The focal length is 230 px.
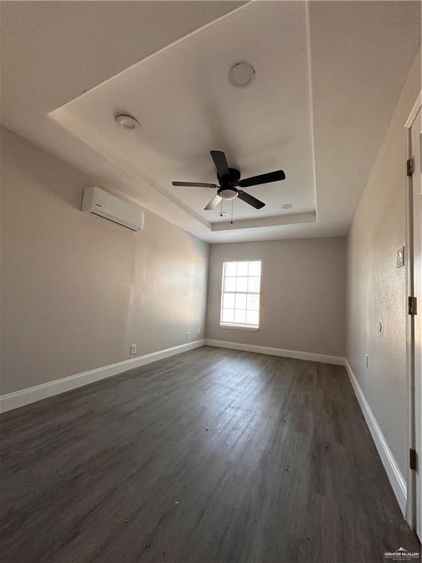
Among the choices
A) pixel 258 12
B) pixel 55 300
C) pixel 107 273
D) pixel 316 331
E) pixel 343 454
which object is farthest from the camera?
pixel 316 331

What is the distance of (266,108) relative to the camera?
188 centimetres

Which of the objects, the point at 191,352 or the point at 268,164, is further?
the point at 191,352

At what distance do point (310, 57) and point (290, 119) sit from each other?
738 mm

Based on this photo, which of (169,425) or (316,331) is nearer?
(169,425)

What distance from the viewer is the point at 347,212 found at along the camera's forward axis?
3455mm

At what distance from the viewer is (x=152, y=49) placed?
131 cm

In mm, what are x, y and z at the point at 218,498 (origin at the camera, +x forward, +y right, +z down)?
(1293, 44, 1232)

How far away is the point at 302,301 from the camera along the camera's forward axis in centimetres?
482

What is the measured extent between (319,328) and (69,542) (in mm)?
4596

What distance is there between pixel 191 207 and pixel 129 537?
386 centimetres

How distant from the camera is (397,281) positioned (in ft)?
4.92

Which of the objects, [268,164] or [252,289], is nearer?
[268,164]

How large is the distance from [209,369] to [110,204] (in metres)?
2.83

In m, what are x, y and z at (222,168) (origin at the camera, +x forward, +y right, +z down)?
(2.29, 0.11, -1.13)

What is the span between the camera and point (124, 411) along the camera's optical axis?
7.29 ft

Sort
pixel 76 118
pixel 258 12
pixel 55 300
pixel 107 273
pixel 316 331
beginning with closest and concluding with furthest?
pixel 258 12 < pixel 76 118 < pixel 55 300 < pixel 107 273 < pixel 316 331

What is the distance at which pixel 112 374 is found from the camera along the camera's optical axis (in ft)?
10.5

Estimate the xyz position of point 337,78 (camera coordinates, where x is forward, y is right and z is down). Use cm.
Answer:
(138, 77, -124)

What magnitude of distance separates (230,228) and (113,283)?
2.58m

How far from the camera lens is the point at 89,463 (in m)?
1.53

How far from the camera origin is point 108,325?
3141 millimetres

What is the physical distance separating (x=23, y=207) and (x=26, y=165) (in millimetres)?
420
